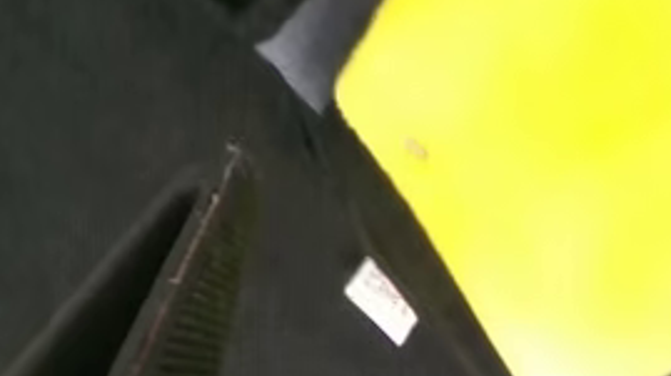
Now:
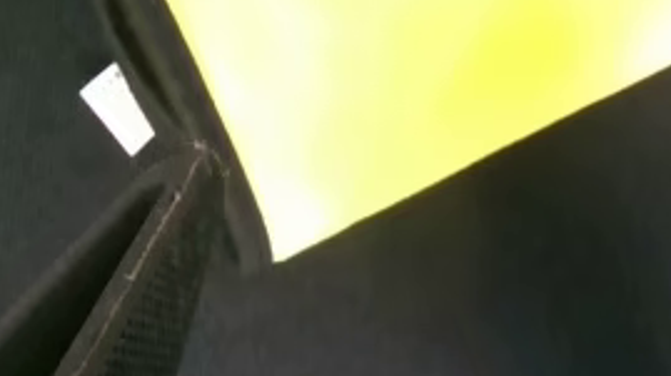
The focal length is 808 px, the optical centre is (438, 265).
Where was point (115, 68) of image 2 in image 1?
[371, 263]
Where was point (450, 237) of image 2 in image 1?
out of view
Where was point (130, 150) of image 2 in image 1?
[394, 337]
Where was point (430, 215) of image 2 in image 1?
out of view
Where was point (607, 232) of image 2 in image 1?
out of view
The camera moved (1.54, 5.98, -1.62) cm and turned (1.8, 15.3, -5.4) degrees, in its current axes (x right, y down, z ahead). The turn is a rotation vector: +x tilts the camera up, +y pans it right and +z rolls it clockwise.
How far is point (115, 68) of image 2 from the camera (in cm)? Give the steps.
Same point in image 1: (371, 263)
Lens distortion: small
Corrected for the turn = (371, 263) rotated by (-1.8, -15.3, 5.4) degrees = (143, 272)
Shift in y = 272 - 68 = 204 px
Pixels from centre = 272 - 265 = 7 px
Depth = (focal length * move down - pixels from centre * move ahead) / shift = (808 * 5.98 - 7 * (-1.62)) / 204 = (4831.84 - (-11.34)) / 204 = 4843.18 / 204 = 23.7 cm
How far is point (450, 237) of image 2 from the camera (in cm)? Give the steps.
Same point in image 1: out of view, so can't triangulate
Depth: about 27.9 cm
